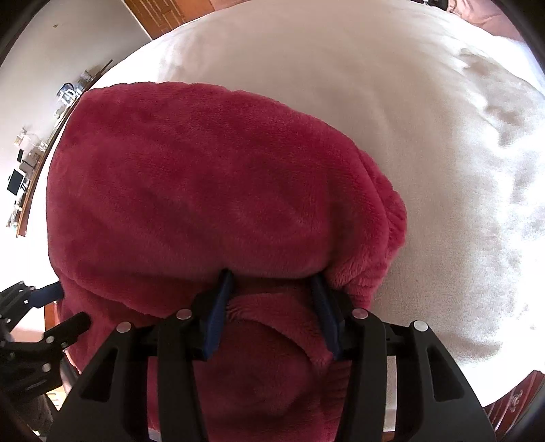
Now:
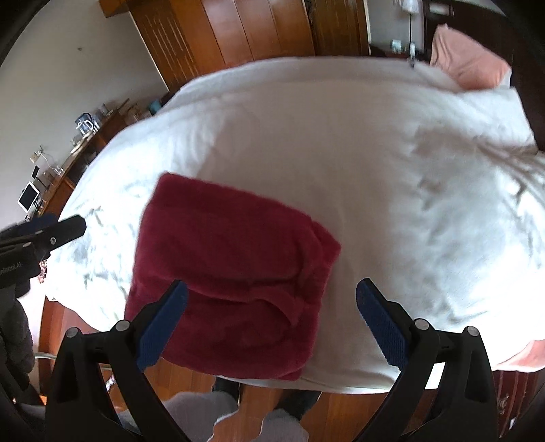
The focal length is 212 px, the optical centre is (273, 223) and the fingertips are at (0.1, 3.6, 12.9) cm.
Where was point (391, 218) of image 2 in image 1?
[460, 147]
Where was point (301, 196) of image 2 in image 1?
[308, 100]
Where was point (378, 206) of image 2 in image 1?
[440, 124]
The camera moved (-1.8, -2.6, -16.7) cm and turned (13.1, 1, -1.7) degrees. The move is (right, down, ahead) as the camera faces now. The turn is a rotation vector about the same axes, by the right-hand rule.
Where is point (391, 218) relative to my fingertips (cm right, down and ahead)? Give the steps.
In image 1: (460, 147)
Lens distortion: too large to triangulate
Depth ≈ 30.9 cm
Right of the camera ≈ 19.4 cm
Down from the camera ≈ -0.9 cm
From the fingertips = (right, down, depth) - fingertips = (19.4, -0.9, 30.9) - (0.1, 3.6, 12.9) = (19.3, -4.5, 18.0) cm
Between the fingers? no
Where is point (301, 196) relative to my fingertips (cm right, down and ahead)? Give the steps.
In image 1: (308, 100)
Lens distortion: too large to triangulate
Depth ≈ 35.6 cm
Right of the camera ≈ 4.8 cm
Down from the camera ≈ -4.7 cm
From the fingertips = (right, down, depth) - fingertips = (4.8, -4.7, 35.6) - (0.1, 3.6, 12.9) = (4.7, -8.3, 22.7) cm
Between the fingers? no
